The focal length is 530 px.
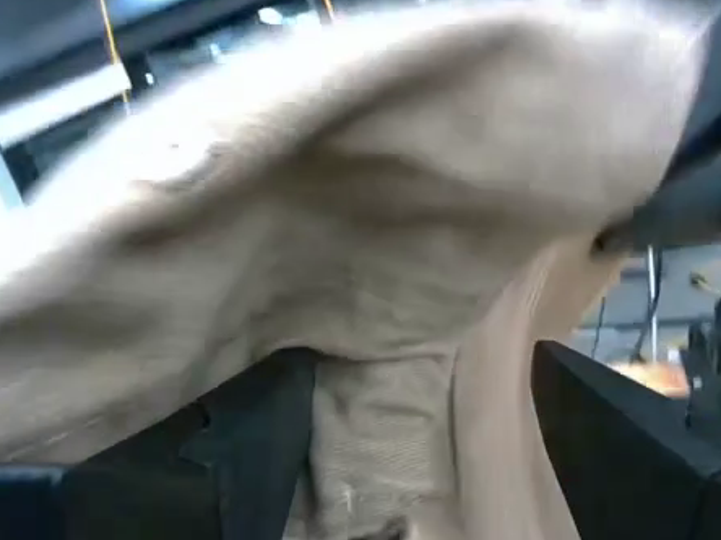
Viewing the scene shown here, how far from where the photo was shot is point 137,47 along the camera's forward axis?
3.872 metres

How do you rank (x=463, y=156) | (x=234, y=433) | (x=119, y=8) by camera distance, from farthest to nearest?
(x=119, y=8) > (x=463, y=156) > (x=234, y=433)

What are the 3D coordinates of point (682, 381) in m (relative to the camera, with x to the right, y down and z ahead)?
(0.435, 0.151, 0.690)

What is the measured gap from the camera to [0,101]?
4.280 meters

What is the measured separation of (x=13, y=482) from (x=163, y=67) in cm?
438.9

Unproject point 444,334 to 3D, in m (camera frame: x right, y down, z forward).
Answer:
(0.016, 0.013, 0.103)

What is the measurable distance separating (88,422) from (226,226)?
0.114 ft

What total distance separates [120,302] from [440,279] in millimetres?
55

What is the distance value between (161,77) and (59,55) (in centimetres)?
83.7

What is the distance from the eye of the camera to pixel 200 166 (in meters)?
0.073

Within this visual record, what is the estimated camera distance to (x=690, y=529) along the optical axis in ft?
0.197

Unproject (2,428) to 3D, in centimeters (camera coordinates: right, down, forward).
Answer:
(-4.9, 2.2, 7.2)

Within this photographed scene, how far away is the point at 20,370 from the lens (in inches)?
2.88

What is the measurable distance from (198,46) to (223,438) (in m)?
4.221

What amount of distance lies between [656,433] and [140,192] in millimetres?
75

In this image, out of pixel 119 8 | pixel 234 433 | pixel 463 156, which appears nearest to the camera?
pixel 234 433

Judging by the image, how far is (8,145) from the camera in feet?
14.437

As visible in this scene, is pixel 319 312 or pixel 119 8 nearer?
pixel 319 312

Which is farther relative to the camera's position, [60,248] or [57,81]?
[57,81]

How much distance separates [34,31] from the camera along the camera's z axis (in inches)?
155.36

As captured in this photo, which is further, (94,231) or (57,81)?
(57,81)

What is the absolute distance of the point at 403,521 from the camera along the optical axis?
0.333ft

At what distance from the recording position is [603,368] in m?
0.085
